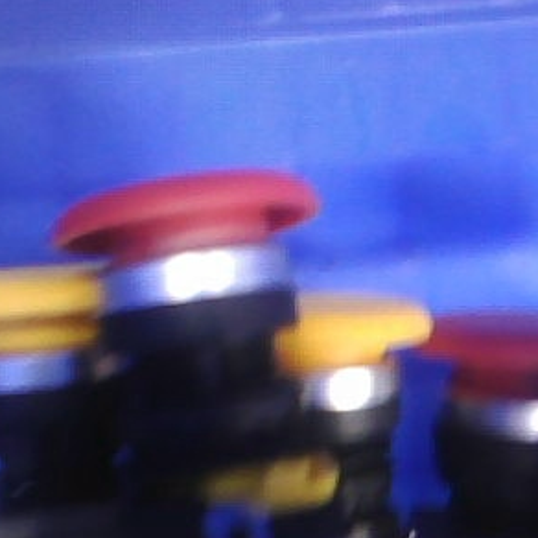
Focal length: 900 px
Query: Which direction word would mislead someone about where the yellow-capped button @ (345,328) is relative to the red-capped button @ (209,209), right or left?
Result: left
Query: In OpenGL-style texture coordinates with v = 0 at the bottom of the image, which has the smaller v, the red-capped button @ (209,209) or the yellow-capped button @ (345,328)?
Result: the yellow-capped button
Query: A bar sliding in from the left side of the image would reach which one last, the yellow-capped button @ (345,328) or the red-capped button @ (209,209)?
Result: the yellow-capped button
